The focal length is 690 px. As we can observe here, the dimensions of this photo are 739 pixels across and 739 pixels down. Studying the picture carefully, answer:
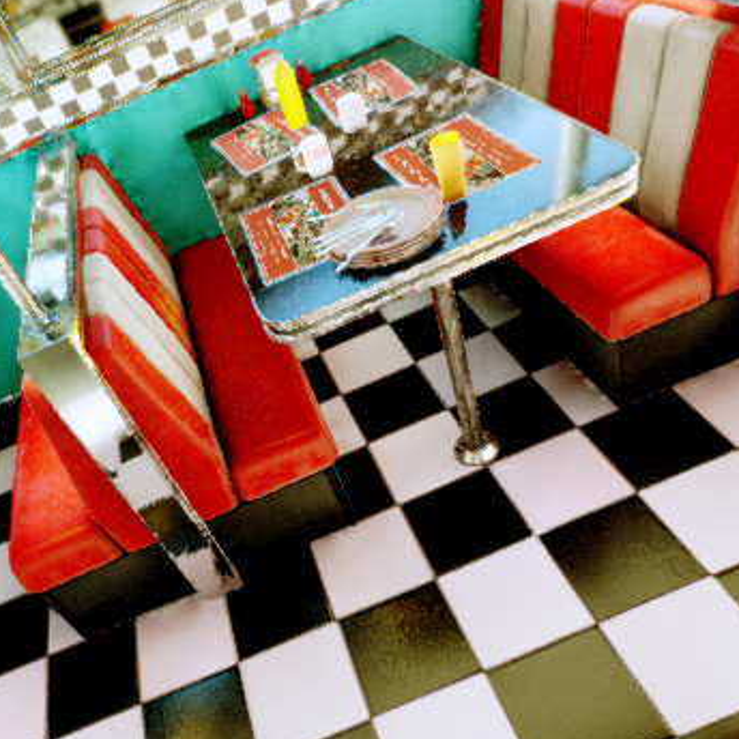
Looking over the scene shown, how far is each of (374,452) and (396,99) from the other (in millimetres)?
1251

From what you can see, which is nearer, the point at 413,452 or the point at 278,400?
the point at 278,400

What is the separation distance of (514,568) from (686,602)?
0.45 metres

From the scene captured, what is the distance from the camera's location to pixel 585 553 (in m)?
2.04

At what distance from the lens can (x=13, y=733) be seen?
6.55 feet

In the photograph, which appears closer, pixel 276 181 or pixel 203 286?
pixel 276 181

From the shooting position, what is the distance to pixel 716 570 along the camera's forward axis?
1.91m

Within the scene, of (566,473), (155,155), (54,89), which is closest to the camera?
(566,473)

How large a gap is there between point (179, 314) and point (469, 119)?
1.24m

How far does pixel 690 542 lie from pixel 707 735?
21.6 inches

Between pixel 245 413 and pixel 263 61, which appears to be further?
pixel 263 61

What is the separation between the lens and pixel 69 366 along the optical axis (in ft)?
5.27

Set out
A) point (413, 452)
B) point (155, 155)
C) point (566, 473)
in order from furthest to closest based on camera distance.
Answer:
1. point (155, 155)
2. point (413, 452)
3. point (566, 473)

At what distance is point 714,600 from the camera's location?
185 centimetres

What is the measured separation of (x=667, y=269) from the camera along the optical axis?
2206 millimetres

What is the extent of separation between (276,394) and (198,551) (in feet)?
1.84

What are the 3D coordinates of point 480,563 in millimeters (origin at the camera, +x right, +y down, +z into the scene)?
(333, 604, 2095)

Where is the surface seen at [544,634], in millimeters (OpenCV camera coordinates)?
(477, 738, 1874)

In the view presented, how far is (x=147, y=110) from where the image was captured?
2.93 meters

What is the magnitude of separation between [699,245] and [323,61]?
67.8 inches

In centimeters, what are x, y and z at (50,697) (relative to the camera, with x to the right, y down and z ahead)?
(-106, 109, 207)

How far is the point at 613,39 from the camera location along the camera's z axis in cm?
241

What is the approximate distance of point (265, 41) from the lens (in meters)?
2.96
